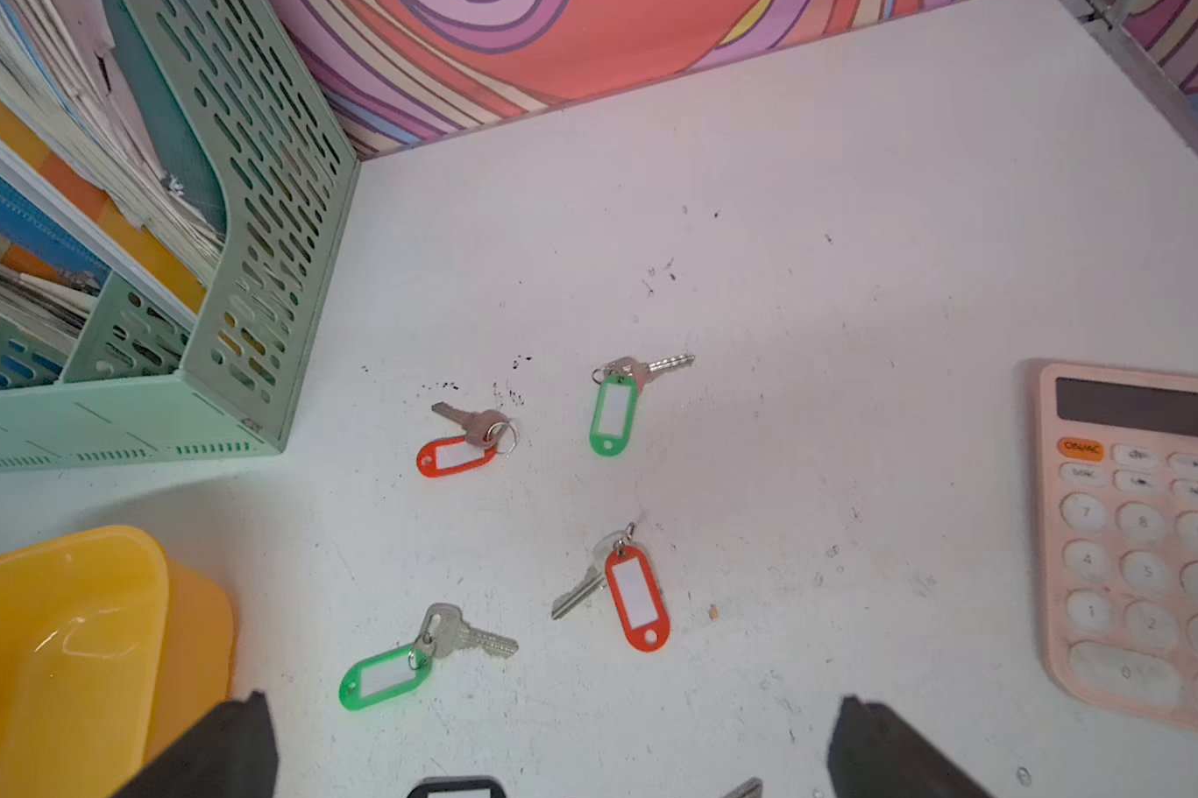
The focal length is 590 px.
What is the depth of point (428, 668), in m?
0.30
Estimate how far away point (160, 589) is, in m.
0.28
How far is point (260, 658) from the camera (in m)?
0.33
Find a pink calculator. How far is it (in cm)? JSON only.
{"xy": [1182, 551], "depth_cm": 24.7}
